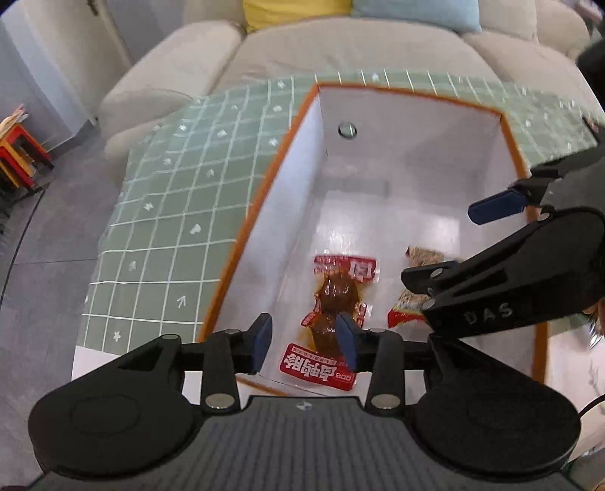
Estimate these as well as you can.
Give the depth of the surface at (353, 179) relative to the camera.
33.8 cm
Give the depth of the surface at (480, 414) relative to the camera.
4.8 cm
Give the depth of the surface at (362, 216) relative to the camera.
31.2 cm
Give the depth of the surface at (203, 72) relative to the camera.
57.3 cm
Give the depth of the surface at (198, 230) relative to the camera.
34.1 cm
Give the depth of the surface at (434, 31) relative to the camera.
57.2 cm
